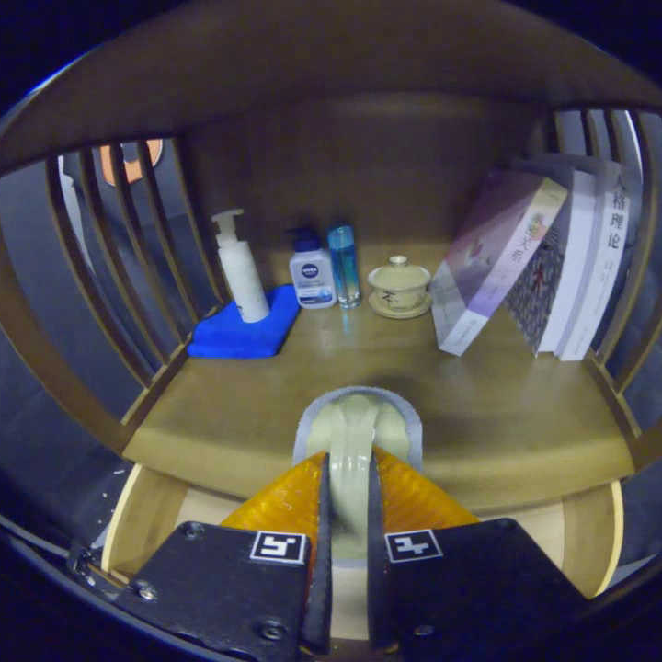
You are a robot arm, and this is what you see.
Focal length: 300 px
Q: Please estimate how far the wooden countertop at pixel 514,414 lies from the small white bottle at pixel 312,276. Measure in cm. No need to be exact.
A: 32 cm.
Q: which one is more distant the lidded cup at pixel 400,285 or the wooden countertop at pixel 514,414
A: The lidded cup.
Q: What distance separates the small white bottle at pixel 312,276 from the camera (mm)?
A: 406 mm.
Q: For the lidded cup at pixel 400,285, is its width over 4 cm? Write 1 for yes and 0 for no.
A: 1
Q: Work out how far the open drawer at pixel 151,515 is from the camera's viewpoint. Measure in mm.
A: 218 mm.
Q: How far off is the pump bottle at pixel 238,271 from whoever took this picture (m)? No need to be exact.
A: 0.37 m.
